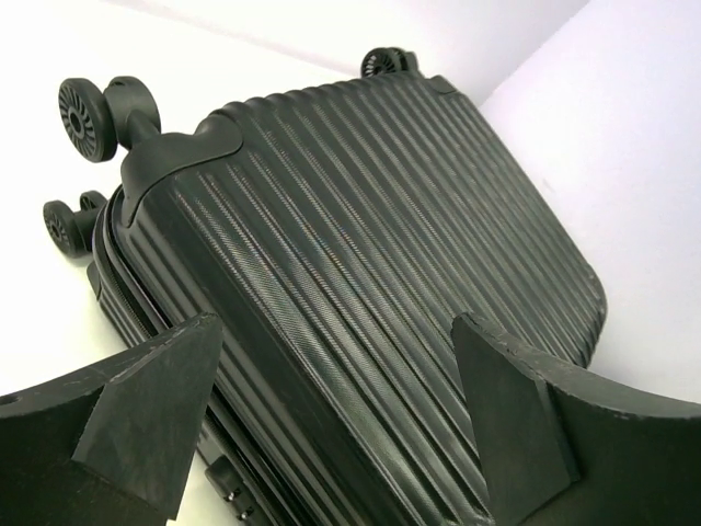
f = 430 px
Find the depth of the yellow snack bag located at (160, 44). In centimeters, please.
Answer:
not visible
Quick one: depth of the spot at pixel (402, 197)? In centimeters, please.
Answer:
33.7 centimeters
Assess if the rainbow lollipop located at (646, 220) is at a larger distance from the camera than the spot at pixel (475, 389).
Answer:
can't see any rainbow lollipop
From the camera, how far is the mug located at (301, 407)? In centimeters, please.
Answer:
not found
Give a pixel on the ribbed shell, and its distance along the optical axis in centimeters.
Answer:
(360, 252), 28.8 centimeters
